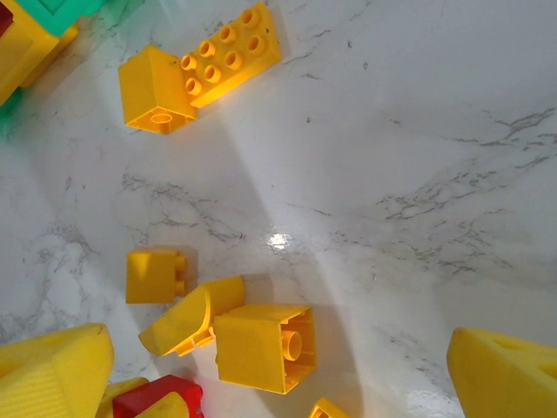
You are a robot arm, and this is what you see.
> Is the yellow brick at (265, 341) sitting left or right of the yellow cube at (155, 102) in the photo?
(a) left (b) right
(b) right
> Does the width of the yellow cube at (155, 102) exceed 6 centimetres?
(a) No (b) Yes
(a) No
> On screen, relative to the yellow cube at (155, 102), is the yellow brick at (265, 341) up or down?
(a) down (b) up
(a) down
